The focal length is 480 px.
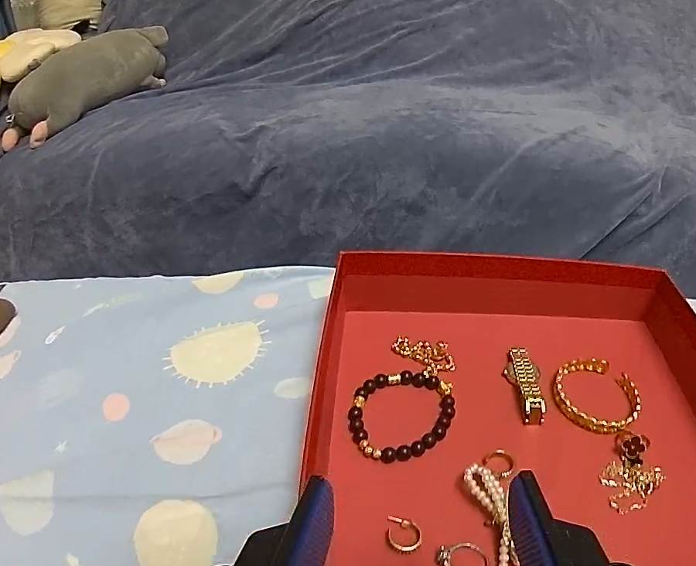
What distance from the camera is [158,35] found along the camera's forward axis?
107.4cm

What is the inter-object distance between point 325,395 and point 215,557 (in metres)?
0.100

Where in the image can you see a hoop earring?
[404,535]

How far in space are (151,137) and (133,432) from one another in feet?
2.253

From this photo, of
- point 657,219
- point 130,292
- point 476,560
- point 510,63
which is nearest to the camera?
point 476,560

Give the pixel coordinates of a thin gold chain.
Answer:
(421,351)

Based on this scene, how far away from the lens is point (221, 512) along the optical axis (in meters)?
0.213

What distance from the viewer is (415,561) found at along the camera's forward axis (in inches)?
7.38

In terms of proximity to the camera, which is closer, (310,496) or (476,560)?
(310,496)

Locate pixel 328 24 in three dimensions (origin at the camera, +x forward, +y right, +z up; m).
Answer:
(1.031, -0.069, 0.622)

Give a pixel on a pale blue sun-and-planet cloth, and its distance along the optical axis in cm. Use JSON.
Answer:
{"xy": [112, 407], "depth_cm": 27.1}

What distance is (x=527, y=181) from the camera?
2.376 ft

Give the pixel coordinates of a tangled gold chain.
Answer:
(634, 486)

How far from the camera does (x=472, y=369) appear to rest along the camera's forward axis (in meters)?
0.290

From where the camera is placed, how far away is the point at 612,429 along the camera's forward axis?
23.7cm

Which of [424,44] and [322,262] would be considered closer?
[322,262]

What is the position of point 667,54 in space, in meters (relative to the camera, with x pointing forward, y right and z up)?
(0.969, 0.796, 0.662)

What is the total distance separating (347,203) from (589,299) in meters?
0.507

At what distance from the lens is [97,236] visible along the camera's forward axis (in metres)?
0.831

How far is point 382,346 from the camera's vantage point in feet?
1.017

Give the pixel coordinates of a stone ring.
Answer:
(465, 562)

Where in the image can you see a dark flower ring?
[634,446]

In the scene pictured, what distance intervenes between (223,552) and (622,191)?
2.566 feet
